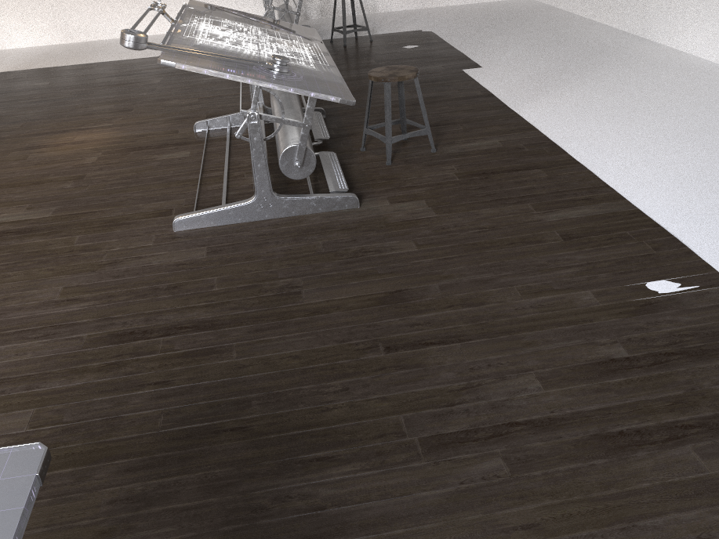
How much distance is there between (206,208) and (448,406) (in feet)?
6.88

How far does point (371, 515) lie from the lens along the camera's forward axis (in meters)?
1.92

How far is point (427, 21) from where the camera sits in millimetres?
8479

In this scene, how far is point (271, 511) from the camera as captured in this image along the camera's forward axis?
196 cm

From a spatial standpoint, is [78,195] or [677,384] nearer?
[677,384]

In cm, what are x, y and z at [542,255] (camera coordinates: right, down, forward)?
(82, -7, 310)

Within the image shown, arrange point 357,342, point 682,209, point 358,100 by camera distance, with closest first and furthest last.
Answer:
point 357,342 → point 682,209 → point 358,100

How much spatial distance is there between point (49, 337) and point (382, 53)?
16.8 feet

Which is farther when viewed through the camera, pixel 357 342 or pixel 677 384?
pixel 357 342

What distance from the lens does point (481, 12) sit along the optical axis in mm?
8799

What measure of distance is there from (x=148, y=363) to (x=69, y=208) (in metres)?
1.77

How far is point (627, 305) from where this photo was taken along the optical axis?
2707 millimetres

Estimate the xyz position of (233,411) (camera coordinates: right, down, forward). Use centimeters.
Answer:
(-42, 47, 234)

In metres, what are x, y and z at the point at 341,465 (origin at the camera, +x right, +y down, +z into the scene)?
(-0.05, 0.58, 2.09)

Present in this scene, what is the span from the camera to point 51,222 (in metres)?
3.85

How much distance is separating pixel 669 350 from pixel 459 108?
3.12 metres

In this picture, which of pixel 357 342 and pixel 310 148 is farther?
pixel 310 148

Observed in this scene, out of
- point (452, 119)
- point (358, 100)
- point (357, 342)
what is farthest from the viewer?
point (358, 100)

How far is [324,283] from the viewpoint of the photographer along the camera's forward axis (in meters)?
3.03

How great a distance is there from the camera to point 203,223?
3615 mm

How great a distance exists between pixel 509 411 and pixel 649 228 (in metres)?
1.49

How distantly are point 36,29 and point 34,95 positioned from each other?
2.96 meters

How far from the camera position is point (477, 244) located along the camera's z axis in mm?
3237
